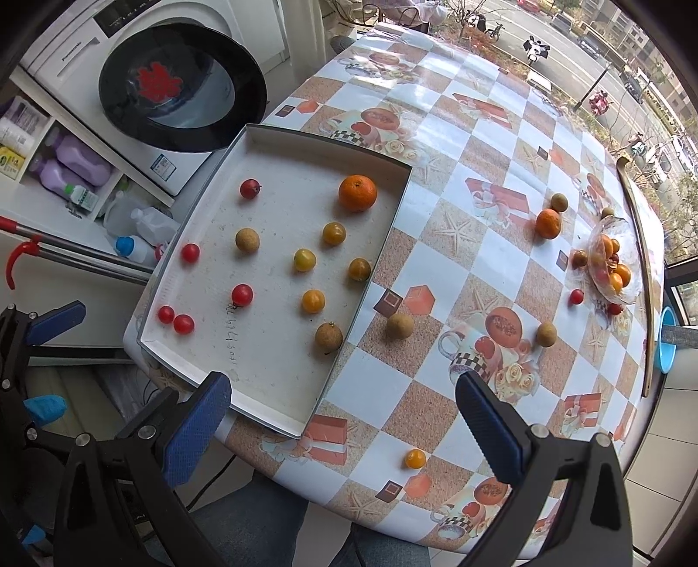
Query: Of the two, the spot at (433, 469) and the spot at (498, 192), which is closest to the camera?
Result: The spot at (433, 469)
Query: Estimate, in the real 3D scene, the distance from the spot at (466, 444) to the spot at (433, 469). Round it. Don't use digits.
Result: Two inches
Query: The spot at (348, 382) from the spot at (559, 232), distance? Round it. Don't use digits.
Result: Twelve inches
